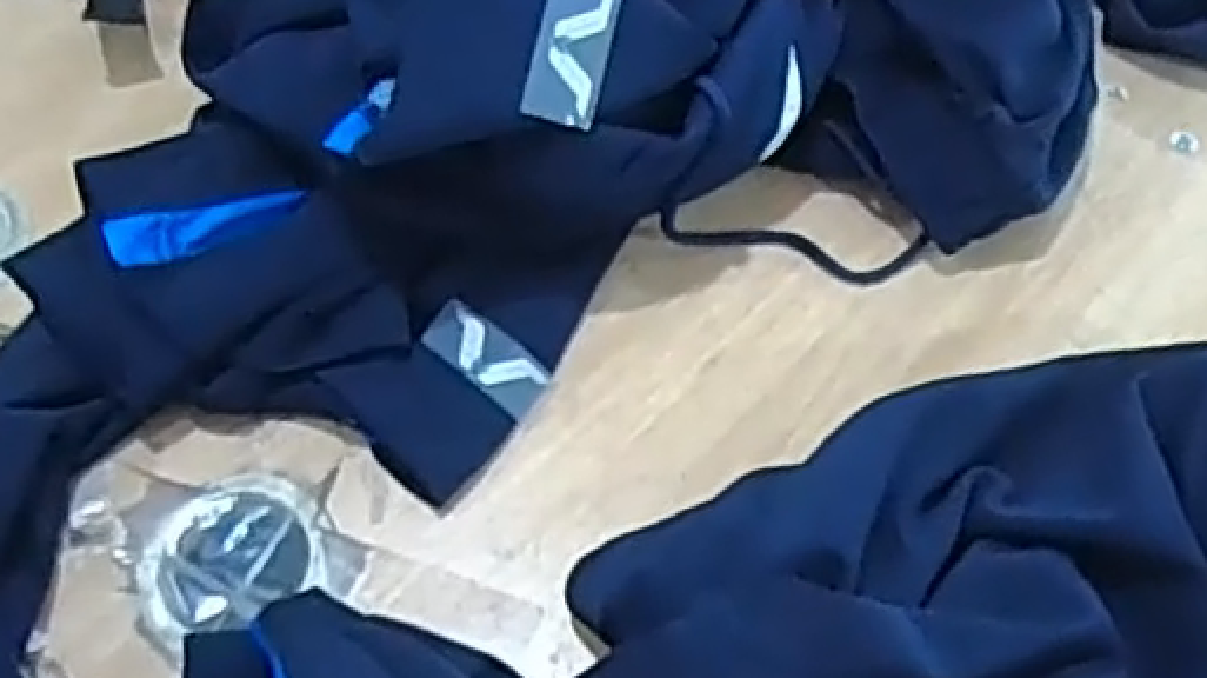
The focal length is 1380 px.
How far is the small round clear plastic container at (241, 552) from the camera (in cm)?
49.4
